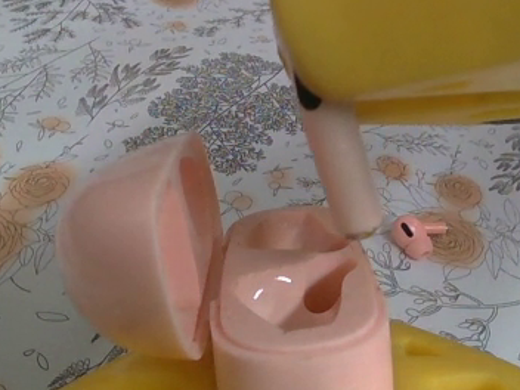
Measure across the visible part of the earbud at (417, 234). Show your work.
True size ≈ 1.8 cm
Opposite edges: (412, 257), (421, 221)
Size in the image = √((421 - 412)² + (257 - 221)²) = 37 px
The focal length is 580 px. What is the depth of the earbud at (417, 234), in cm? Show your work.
Depth = focal length × true size / size in the image = 580 × 1.8 / 37 = 28.2 cm
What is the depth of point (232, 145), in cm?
32.7
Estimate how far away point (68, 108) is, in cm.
33.4
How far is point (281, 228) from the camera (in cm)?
8.5
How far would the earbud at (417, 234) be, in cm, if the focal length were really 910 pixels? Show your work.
Depth = focal length × true size / size in the image = 910 × 1.8 / 37 = 44.3 cm
